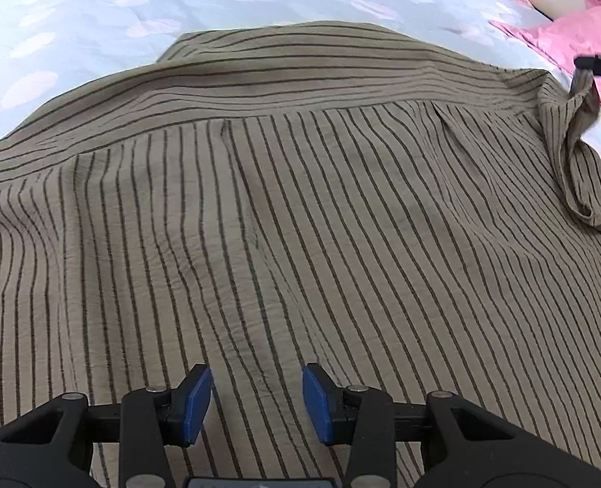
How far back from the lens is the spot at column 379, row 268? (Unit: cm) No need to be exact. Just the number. 23
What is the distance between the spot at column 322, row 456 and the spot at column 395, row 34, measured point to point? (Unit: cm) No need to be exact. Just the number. 38
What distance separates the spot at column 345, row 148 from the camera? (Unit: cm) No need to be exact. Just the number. 28
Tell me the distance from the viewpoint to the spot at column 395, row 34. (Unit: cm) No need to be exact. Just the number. 35
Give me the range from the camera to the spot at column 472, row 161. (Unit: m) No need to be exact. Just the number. 0.30
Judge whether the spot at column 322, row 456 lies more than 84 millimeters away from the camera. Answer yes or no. Yes
